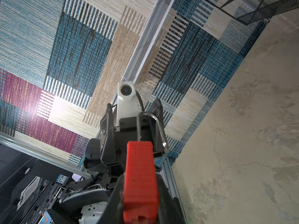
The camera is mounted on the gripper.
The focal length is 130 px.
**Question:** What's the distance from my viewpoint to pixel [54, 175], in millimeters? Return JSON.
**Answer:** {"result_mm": 766}

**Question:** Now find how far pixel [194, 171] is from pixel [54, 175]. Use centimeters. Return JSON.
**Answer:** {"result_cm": 84}

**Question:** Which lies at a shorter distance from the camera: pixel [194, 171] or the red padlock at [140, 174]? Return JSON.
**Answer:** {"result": "red padlock at [140, 174]"}

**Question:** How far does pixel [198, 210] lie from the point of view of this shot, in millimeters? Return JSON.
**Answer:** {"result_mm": 414}

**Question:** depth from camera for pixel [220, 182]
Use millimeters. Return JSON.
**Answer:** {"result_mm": 390}

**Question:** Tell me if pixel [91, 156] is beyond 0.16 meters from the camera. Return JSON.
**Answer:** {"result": true}

